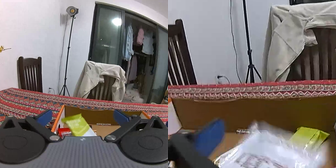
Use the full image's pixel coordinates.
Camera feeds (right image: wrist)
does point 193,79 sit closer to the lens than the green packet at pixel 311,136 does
No
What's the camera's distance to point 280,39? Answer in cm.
105.1 cm
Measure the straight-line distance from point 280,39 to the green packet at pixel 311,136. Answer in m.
0.828 m
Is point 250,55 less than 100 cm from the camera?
No
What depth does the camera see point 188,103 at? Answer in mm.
380 mm
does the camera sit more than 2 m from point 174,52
No
